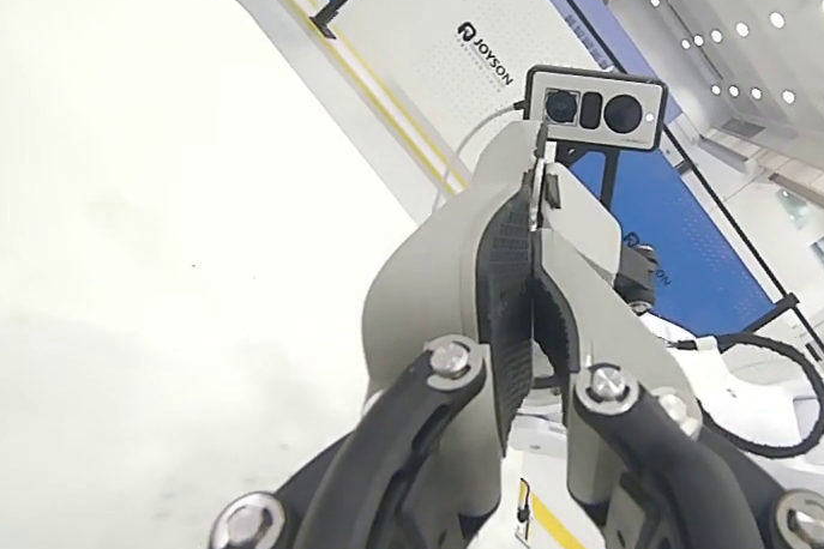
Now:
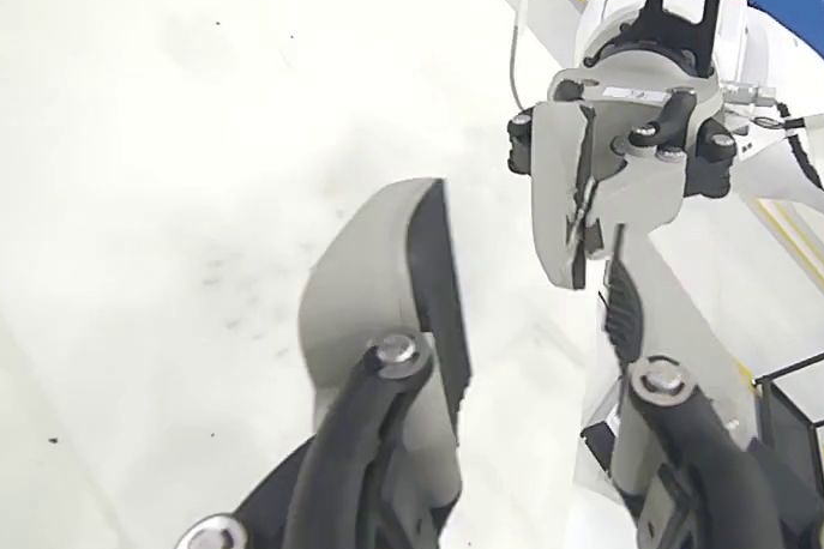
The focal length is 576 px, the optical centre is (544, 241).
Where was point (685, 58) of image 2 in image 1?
hidden
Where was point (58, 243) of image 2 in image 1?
[33, 469]
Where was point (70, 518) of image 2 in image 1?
out of view
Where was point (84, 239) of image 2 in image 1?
[56, 465]
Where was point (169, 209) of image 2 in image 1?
[135, 438]
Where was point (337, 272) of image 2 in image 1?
moved
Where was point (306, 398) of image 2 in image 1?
out of view
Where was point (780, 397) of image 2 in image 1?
out of view
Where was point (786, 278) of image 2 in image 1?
hidden
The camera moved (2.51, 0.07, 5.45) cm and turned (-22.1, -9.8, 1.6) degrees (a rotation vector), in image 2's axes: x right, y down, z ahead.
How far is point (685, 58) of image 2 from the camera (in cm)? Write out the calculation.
Match in image 1: hidden, so can't triangulate
Estimated depth ≈ 25.9 cm
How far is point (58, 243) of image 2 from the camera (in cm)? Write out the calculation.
Match in image 1: (33, 469)
Lens distortion: too large to triangulate
Estimated depth ≈ 21.0 cm
